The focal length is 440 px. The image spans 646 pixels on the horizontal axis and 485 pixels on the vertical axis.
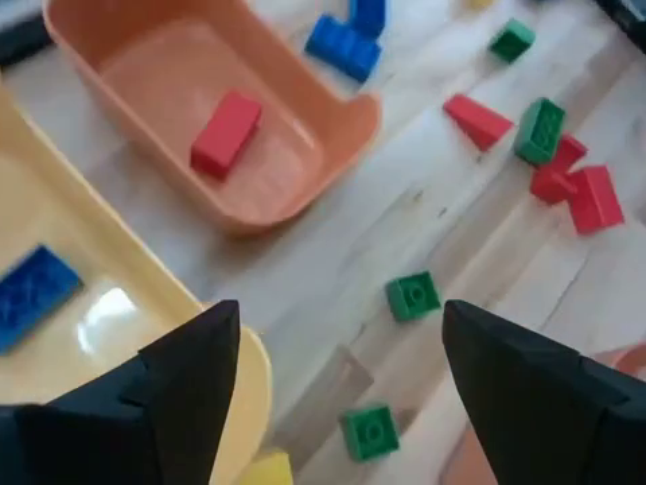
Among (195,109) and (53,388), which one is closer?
(53,388)

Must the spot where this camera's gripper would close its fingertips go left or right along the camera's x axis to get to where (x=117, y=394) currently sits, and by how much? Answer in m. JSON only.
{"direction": "left", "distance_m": 0.033}

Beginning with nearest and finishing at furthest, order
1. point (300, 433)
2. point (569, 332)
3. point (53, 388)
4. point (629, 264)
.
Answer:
point (53, 388)
point (300, 433)
point (569, 332)
point (629, 264)

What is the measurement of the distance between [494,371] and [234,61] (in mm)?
354

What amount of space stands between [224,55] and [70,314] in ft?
0.791

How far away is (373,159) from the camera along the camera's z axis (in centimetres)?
39.7

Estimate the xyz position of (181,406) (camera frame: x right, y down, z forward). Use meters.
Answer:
(-0.025, 0.028, 0.074)

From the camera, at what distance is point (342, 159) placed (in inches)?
13.15

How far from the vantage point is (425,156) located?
0.417m

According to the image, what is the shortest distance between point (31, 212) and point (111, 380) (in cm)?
28.0

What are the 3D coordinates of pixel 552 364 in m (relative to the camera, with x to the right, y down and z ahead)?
(0.038, 0.020, 0.073)

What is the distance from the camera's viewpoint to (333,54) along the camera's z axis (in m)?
0.396

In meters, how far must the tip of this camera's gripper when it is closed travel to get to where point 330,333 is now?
0.235

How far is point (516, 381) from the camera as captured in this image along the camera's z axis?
0.257 ft

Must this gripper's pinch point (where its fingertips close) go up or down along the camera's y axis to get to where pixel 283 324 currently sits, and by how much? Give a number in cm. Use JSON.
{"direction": "down", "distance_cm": 4.1}

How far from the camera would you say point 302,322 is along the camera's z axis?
33.4 centimetres

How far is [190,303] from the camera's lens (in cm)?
24.0

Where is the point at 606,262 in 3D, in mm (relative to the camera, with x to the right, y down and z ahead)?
(287, 20, 457)

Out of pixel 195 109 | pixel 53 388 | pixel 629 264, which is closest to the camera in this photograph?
pixel 53 388

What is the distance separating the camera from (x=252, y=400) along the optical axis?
0.198 meters

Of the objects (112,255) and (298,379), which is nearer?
(112,255)

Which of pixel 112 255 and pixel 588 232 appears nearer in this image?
pixel 112 255

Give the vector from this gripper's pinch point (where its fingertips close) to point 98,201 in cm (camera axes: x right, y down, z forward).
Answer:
(-12.8, -4.3, 12.4)

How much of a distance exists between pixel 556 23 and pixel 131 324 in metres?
0.576

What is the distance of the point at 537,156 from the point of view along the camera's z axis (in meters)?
0.444

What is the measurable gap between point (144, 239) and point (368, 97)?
0.631 ft

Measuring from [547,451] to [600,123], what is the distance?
1.808ft
